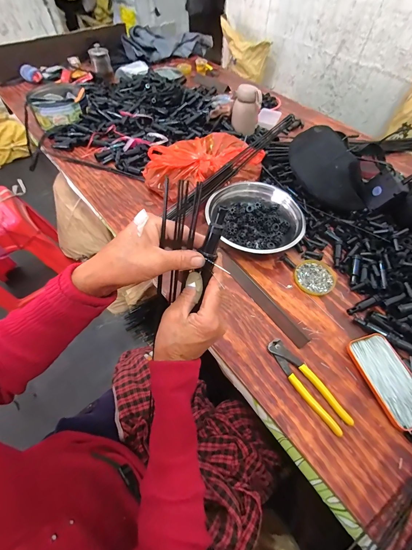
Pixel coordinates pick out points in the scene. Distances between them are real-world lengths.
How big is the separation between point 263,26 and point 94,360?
8.092ft

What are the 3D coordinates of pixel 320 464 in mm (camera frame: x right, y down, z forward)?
(168, 278, 372)

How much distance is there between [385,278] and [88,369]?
47.53 inches

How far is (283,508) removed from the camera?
2.888 ft

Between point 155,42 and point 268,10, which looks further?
point 268,10

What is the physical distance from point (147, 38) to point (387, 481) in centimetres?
177.9

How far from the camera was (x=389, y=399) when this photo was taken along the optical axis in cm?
40.8

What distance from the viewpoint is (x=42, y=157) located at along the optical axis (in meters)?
1.913

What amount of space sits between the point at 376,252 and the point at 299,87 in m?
1.763

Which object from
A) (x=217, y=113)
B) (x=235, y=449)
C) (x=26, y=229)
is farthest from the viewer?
(x=26, y=229)

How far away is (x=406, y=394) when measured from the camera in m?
0.410

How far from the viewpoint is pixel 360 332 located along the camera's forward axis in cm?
49.2

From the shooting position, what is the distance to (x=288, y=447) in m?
0.408

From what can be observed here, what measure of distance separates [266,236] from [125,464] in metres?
0.521

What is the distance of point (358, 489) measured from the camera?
1.182 feet

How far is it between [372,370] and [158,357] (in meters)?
0.371

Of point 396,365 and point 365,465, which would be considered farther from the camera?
point 396,365

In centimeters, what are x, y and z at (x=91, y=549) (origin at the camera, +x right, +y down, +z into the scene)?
(-10.4, 25.0, 23.1)

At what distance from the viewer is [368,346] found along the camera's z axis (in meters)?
0.454

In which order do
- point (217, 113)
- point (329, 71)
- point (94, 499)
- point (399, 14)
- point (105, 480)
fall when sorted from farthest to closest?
point (329, 71) → point (399, 14) → point (217, 113) → point (105, 480) → point (94, 499)

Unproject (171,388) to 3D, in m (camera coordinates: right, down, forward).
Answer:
(-0.038, 0.128, 0.286)

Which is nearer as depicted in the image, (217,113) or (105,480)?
(105,480)

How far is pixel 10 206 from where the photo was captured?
101.3cm
